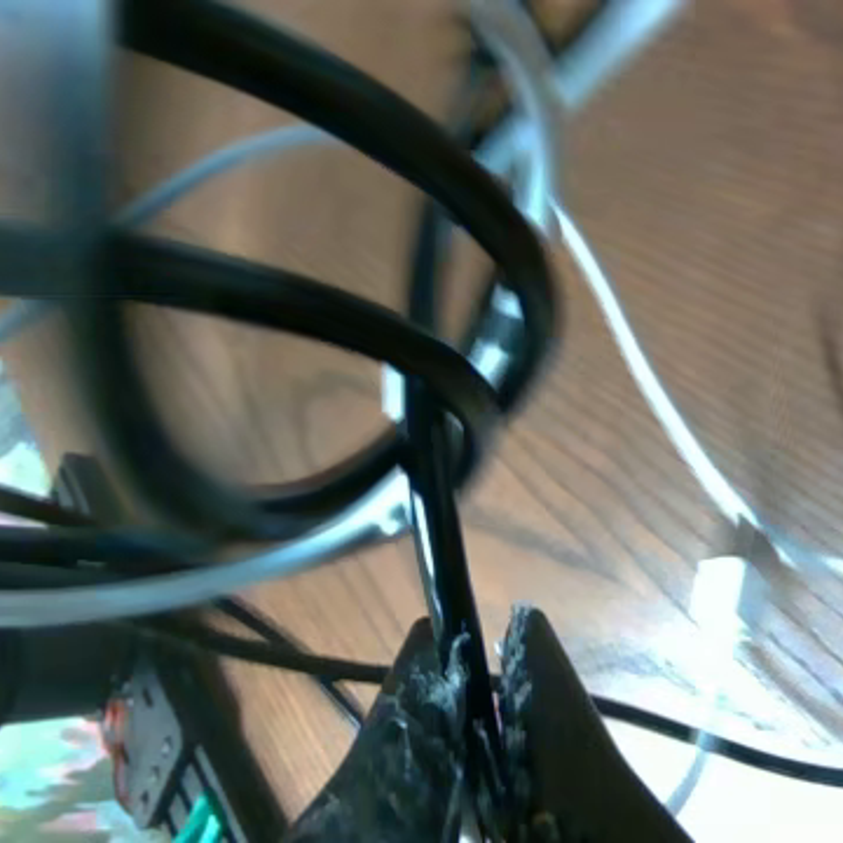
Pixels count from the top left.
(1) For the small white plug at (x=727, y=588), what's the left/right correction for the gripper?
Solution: right by 7.8 centimetres
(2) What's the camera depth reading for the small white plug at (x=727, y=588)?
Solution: 22.6 centimetres
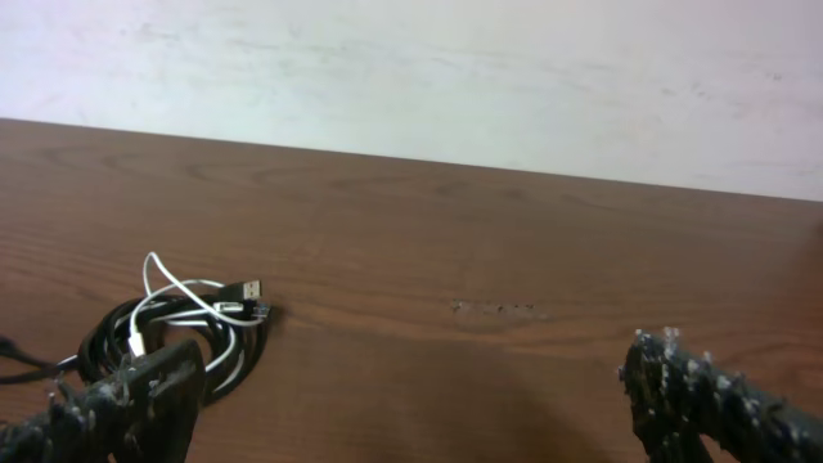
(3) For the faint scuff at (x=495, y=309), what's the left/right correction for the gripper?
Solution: right by 7.3 centimetres
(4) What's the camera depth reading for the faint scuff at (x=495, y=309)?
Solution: 35.2 centimetres
